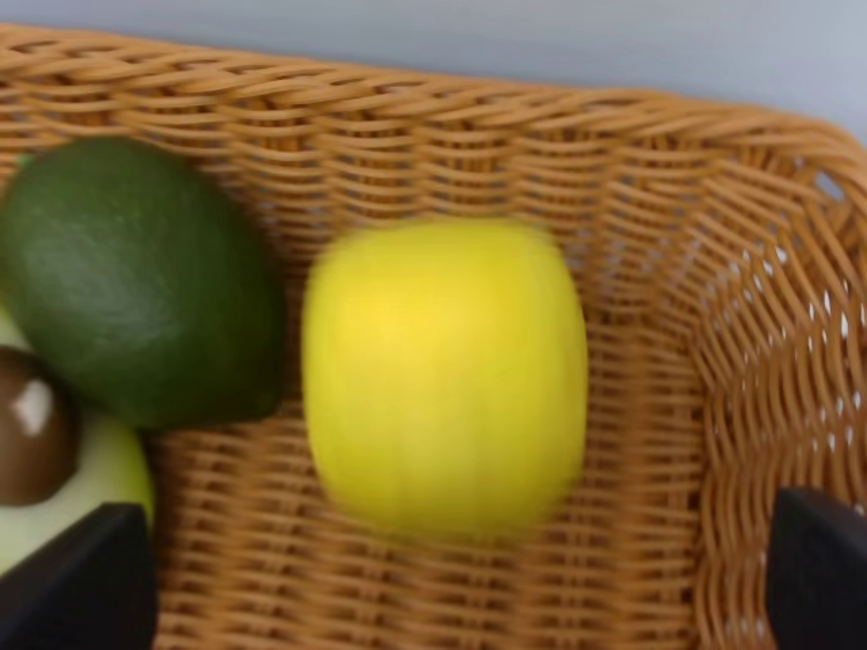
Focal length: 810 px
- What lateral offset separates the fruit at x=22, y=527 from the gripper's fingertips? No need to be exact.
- Left 11 centimetres.
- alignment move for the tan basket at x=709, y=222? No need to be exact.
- Right 7 centimetres, then up 2 centimetres.
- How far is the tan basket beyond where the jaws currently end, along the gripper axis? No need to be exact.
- 12 centimetres.
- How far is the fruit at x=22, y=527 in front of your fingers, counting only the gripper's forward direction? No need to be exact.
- 8 centimetres.
